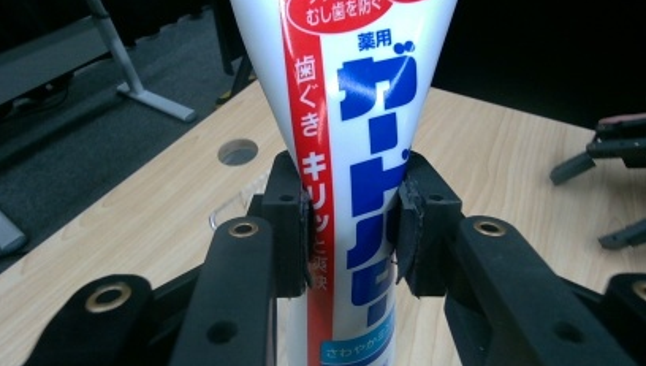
I'd like to know which is nearer the camera: the spot at 102,29 or the spot at 505,132. Use a full sentence.
Answer: Checking the spot at 102,29 against the spot at 505,132, the one with less depth is the spot at 505,132.
What's the distance to the spot at 163,8 from the camera position? Use a full sentence.
Answer: Looking through the camera, the spot at 163,8 is about 2080 mm away.
Can you measure the spot at 553,216 to the spot at 102,29? Use a full sentence.
Answer: A string stretched from the spot at 553,216 to the spot at 102,29 would measure 1645 mm.
In three-dimensional space, how far apart are the spot at 300,15 and the spot at 163,8? Use a full sentence.
Answer: The real-world distance between the spot at 300,15 and the spot at 163,8 is approximately 2456 mm.
Quick one: depth of the spot at 564,222? Use a full sentence.
Answer: The spot at 564,222 lies at roughly 342 mm from the camera.
